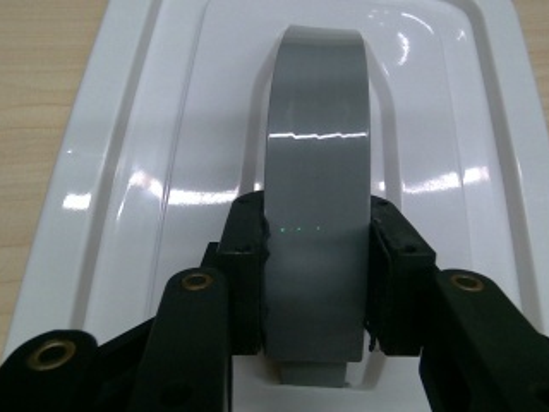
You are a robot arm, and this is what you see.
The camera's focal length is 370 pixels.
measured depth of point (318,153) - 7.8 cm
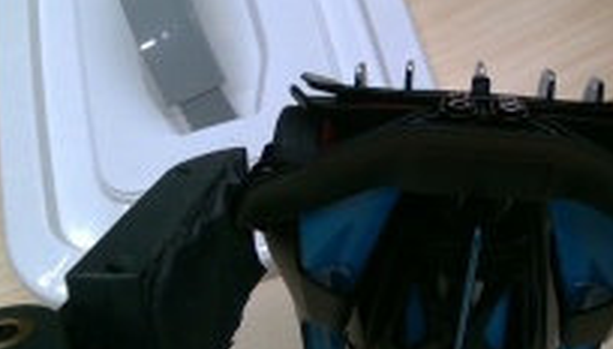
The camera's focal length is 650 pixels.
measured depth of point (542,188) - 7.4 cm
